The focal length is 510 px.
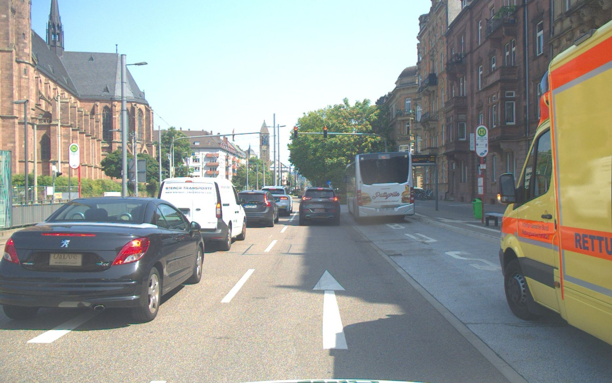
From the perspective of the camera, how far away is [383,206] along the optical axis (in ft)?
73.9

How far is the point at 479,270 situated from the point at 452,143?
36.9 meters

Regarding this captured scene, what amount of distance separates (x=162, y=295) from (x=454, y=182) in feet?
155

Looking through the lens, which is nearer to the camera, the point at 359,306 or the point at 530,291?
the point at 530,291

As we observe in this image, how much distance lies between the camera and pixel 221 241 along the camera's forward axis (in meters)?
12.7

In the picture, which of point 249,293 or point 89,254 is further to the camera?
point 249,293

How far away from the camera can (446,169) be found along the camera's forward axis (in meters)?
51.7

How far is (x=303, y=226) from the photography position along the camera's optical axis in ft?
71.1

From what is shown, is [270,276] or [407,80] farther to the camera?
[407,80]

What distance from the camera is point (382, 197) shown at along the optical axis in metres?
22.5

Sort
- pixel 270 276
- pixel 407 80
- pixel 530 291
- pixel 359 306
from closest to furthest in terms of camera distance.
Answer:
pixel 530 291 < pixel 359 306 < pixel 270 276 < pixel 407 80

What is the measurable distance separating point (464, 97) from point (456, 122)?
209 centimetres

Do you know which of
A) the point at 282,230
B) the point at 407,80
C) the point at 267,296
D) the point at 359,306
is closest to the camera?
the point at 359,306

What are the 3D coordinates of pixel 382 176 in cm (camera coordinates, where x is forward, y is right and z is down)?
(2257, 313, -49)

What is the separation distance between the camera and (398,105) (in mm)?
79050

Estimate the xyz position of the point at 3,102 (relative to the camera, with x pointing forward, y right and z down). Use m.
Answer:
(73.27, -43.79, -11.67)

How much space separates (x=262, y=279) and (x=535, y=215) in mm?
4866

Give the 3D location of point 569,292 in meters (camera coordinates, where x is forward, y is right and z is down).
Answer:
(4.69, 2.35, 0.90)

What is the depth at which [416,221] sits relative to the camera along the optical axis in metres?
22.9

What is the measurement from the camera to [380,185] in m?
22.5

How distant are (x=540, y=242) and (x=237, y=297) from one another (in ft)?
13.4

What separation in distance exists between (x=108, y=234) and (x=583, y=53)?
492cm

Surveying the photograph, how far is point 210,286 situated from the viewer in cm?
832
